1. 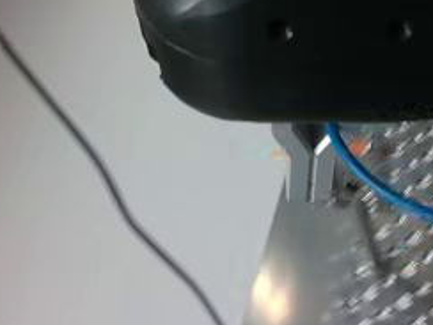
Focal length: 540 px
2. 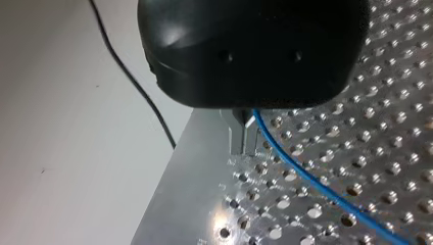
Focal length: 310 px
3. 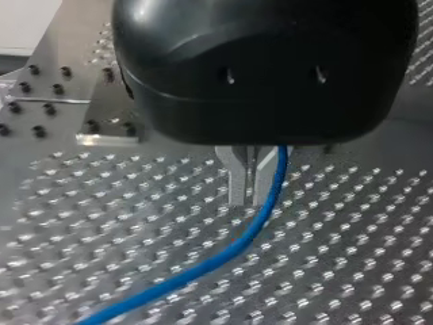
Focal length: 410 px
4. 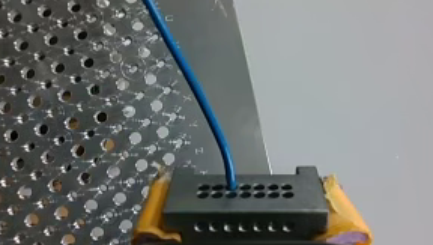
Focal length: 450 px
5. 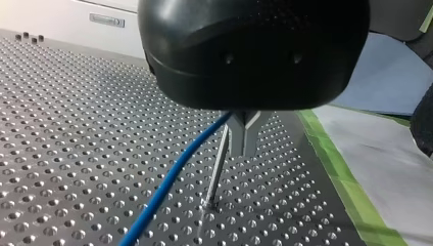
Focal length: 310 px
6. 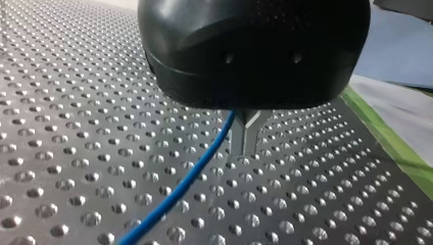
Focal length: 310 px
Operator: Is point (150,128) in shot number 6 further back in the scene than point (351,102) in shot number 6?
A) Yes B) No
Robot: B) No
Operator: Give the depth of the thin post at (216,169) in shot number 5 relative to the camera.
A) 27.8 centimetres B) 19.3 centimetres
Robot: A) 27.8 centimetres
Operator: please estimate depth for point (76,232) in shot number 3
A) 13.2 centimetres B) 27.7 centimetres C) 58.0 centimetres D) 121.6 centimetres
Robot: B) 27.7 centimetres
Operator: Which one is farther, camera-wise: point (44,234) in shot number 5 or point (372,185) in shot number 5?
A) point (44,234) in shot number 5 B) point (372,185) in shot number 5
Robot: B) point (372,185) in shot number 5
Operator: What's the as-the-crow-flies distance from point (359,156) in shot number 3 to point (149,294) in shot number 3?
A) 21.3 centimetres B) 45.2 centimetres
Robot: A) 21.3 centimetres
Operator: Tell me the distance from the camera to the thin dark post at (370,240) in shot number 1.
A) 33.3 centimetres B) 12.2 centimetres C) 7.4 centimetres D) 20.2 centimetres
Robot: A) 33.3 centimetres
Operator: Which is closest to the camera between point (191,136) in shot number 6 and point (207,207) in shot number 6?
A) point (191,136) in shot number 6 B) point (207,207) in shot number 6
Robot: B) point (207,207) in shot number 6
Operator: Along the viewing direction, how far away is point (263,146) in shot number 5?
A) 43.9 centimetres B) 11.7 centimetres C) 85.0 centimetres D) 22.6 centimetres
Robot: A) 43.9 centimetres
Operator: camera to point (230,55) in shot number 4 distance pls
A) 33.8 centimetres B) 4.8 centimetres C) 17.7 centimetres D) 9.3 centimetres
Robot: A) 33.8 centimetres
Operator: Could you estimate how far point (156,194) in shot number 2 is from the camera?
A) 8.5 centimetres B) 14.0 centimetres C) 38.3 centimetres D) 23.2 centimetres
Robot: D) 23.2 centimetres
